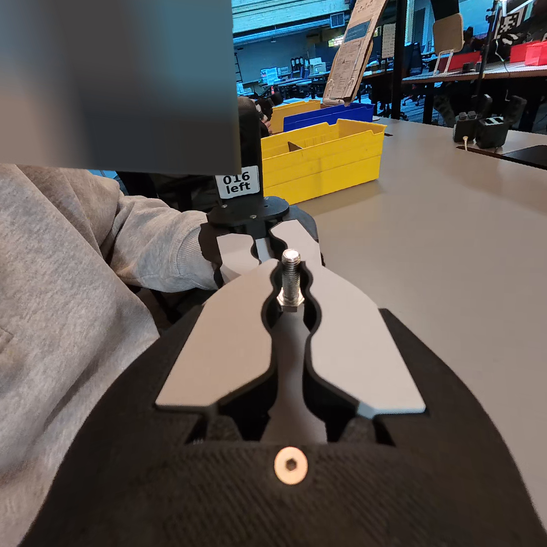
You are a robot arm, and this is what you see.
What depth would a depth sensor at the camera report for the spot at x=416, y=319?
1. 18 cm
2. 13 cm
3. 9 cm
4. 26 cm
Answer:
4.
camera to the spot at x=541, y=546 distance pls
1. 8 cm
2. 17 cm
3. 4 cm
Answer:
3.
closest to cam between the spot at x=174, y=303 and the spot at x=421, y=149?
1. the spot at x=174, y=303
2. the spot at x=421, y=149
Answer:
2.
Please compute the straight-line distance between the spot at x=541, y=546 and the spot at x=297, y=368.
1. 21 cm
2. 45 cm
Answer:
1.
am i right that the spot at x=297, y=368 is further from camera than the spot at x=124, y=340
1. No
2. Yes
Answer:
1.
